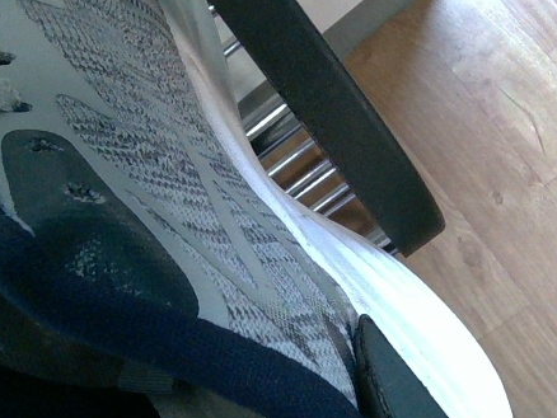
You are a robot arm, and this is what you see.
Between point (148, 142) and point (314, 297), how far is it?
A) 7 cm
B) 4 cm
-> B) 4 cm
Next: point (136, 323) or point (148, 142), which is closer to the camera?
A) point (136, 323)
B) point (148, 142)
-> A) point (136, 323)
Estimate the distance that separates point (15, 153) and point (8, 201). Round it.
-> 1 cm
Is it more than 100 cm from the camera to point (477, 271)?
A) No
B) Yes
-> A) No
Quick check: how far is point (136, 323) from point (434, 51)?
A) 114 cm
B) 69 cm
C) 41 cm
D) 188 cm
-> B) 69 cm
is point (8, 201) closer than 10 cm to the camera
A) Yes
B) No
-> A) Yes
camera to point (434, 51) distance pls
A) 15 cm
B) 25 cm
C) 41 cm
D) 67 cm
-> D) 67 cm
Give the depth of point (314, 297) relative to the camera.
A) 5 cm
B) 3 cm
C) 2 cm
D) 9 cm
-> D) 9 cm
